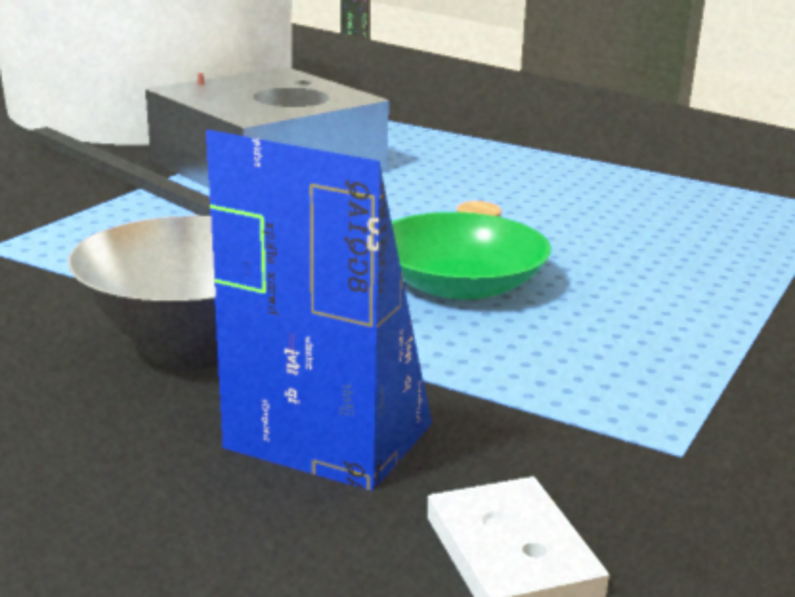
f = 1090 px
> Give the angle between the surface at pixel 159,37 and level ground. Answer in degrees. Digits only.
88
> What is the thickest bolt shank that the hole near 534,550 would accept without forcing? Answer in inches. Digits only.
0.4
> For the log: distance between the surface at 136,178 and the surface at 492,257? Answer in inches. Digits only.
10.5
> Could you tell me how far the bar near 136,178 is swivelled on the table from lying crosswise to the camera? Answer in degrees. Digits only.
45
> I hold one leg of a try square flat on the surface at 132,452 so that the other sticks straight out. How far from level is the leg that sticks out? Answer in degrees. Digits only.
90
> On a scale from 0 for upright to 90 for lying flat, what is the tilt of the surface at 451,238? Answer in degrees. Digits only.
45
